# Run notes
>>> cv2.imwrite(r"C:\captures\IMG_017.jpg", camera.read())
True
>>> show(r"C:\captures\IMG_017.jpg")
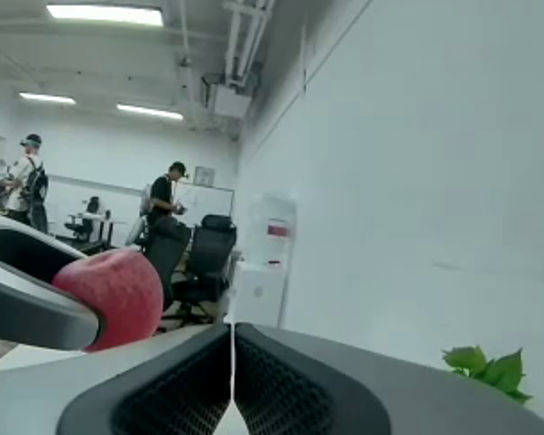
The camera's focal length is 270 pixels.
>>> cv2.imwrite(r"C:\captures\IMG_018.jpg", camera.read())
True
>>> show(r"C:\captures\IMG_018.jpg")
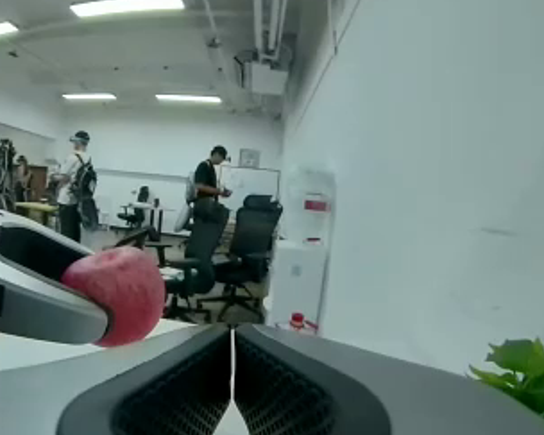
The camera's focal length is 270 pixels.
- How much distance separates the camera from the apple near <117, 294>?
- Roughly 0.16 m from the viewpoint.
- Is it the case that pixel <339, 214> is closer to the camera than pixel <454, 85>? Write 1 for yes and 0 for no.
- 0
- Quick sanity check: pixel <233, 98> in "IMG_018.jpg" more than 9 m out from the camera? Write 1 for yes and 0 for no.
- 0
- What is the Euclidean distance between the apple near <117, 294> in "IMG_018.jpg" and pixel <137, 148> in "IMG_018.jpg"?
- It comes to 4.97 m.
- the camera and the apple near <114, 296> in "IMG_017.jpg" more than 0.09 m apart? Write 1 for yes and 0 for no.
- 1
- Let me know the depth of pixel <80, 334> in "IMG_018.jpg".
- Around 0.12 m.
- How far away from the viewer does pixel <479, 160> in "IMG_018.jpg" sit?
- Estimated at 0.48 m.
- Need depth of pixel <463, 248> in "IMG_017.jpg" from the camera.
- Pixel <463, 248> in "IMG_017.jpg" sits about 0.56 m away.
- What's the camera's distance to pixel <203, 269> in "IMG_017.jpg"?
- Roughly 2.55 m from the viewpoint.
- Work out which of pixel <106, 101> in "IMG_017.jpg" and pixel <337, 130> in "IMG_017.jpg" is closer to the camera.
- That's pixel <337, 130> in "IMG_017.jpg".
